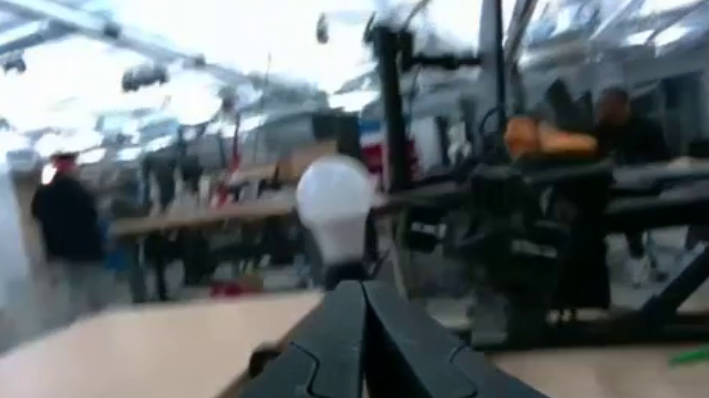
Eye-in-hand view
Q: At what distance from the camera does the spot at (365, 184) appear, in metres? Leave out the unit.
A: 0.39
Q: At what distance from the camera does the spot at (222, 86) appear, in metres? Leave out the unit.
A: 4.52
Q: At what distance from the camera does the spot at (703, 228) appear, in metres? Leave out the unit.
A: 0.96
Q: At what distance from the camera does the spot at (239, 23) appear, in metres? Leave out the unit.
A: 4.35
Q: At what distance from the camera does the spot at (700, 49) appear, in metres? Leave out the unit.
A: 4.58
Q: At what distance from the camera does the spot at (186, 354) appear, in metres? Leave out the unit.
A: 0.91
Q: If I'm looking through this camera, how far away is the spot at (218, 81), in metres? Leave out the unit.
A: 4.51
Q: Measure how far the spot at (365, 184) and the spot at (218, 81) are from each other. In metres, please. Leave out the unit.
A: 4.44
